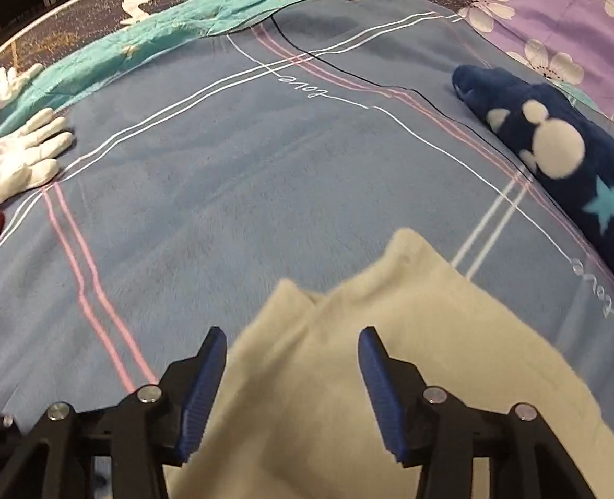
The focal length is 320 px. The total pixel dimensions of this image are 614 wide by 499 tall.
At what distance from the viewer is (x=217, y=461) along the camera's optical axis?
126mm

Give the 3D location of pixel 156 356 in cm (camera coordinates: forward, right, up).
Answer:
(16.0, -8.4, -6.0)

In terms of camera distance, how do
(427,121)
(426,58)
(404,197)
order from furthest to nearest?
(426,58), (427,121), (404,197)

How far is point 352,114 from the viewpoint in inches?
11.03

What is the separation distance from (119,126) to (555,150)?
1.476 ft

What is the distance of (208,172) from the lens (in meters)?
0.25

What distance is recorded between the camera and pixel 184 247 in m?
0.20

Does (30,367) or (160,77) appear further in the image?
(160,77)

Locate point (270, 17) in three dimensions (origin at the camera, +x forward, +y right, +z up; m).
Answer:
(0.370, -0.048, 0.333)

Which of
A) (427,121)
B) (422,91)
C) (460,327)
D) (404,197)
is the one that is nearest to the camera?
(460,327)

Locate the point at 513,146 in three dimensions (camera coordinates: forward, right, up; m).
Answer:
(0.291, 0.232, 0.114)

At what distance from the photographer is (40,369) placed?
146mm

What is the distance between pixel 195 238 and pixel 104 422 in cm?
15.0

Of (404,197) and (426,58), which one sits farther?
(426,58)

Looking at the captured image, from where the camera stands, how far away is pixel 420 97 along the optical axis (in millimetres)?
309

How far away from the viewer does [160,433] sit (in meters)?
0.06

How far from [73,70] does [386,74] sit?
39.9 cm

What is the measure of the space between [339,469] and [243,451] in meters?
0.05

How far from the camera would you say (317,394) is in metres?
0.15

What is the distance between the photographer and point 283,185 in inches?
8.96

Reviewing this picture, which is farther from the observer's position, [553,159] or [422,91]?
[422,91]

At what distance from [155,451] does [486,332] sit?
0.602ft

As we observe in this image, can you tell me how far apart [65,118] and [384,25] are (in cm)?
47.2
